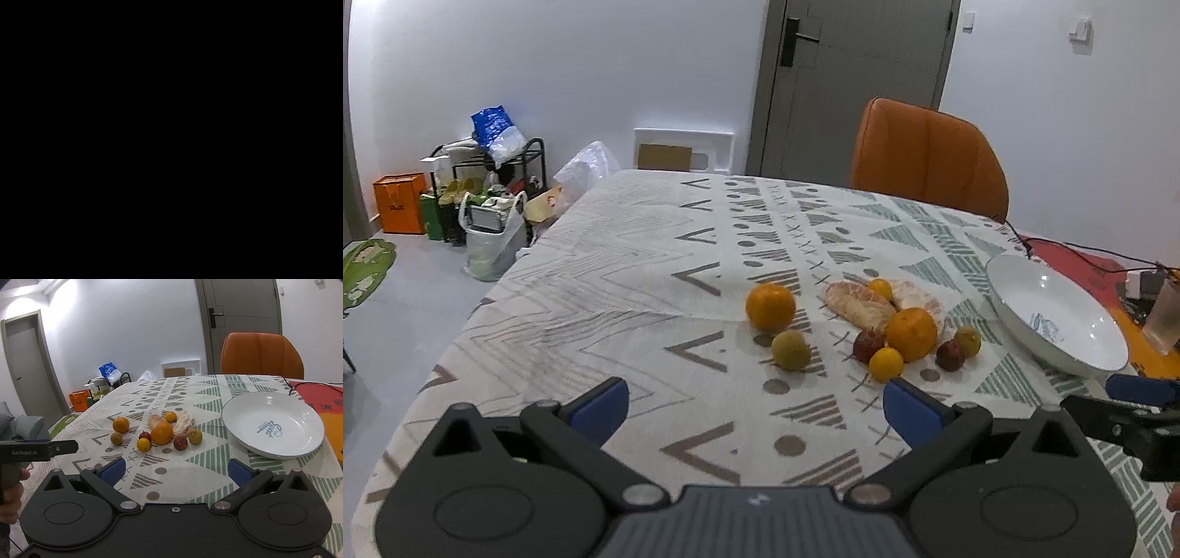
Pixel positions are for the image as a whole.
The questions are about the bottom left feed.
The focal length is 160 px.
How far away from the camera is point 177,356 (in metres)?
1.73

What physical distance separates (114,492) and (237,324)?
180.0cm

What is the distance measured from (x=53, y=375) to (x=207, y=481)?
287.7 cm

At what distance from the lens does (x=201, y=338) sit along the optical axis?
1559 millimetres

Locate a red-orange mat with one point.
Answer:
(328, 405)

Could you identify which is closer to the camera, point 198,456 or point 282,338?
point 198,456

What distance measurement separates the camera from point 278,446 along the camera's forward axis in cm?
22.9

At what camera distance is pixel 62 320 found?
166.4cm

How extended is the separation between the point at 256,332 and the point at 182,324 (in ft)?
3.42

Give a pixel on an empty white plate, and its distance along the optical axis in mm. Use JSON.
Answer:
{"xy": [272, 424], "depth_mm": 280}

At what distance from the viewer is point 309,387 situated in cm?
41.6

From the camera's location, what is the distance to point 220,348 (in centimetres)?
156.3

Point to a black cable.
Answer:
[290, 386]

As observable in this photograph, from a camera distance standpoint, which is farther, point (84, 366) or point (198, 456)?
point (84, 366)

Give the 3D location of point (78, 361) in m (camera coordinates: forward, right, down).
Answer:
(2.037, -1.523, -0.916)

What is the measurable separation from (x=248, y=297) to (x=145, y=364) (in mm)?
1468

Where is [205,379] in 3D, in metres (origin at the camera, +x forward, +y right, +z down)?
(0.550, 0.106, -0.147)

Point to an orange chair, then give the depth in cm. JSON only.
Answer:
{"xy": [261, 356], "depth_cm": 72.1}

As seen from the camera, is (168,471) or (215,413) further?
(215,413)

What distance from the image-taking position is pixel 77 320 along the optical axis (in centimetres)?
164.2

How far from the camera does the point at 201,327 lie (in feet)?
4.87
